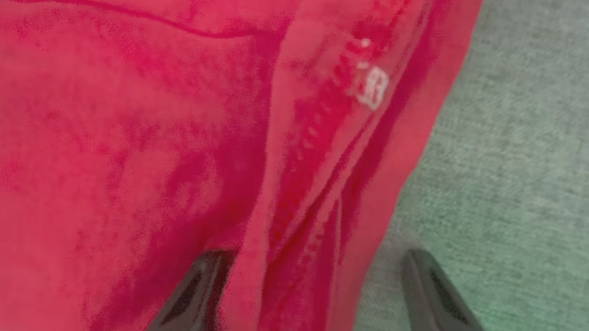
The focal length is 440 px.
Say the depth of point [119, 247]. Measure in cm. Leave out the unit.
9.9

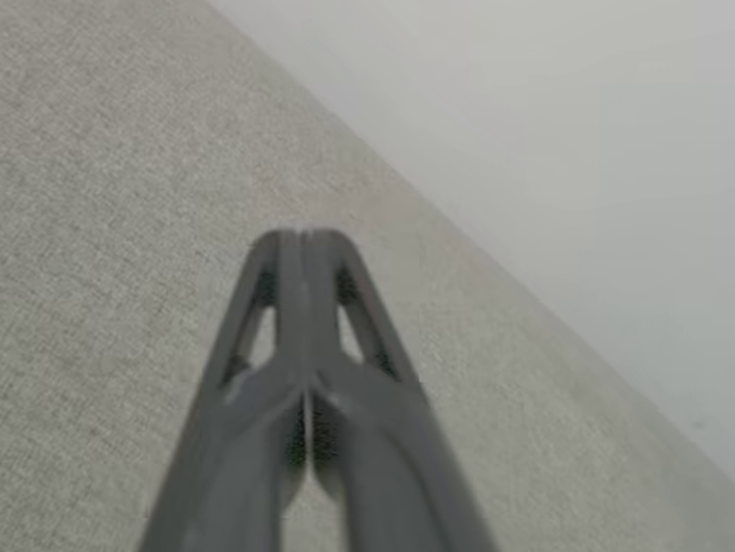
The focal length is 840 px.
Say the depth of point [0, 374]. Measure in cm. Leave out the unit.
21.8

